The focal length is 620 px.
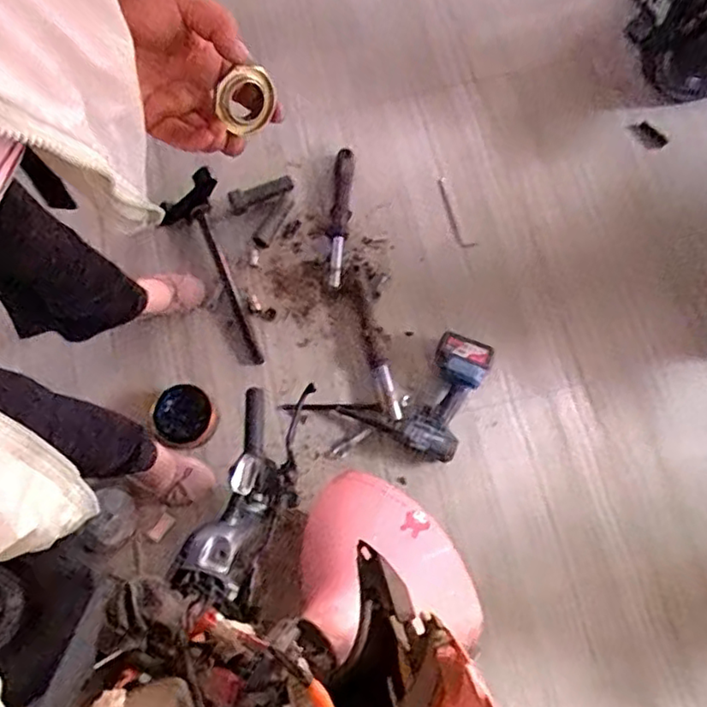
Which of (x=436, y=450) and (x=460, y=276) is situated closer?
(x=436, y=450)

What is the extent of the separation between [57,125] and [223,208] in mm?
1084

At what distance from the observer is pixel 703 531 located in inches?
48.09

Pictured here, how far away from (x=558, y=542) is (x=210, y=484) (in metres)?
0.679

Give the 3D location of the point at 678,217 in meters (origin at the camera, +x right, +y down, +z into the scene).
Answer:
(0.735, -0.307, 1.407)

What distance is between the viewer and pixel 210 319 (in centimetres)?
132.0

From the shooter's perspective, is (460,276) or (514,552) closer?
(514,552)

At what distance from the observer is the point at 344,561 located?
3.115 ft

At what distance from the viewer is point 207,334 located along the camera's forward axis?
1.311m

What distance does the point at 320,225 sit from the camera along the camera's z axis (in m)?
1.375

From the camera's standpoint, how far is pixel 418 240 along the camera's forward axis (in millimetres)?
1370

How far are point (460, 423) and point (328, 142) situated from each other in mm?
700

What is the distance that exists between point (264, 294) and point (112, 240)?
0.339 m

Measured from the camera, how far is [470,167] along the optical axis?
1.414 metres

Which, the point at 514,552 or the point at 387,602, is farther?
the point at 514,552

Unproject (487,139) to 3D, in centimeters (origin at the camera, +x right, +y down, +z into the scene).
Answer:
(31.3, -49.8, 145.1)

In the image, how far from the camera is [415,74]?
1534mm

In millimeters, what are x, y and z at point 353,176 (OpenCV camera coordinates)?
(-1, -395, 1389)

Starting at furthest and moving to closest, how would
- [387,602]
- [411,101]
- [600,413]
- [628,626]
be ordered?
[411,101], [600,413], [628,626], [387,602]

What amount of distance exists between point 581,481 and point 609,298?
1.303 feet

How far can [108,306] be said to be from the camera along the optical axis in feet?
3.806

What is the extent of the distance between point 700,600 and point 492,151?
103.3 cm

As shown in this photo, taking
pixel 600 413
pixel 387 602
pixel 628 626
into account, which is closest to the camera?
pixel 387 602
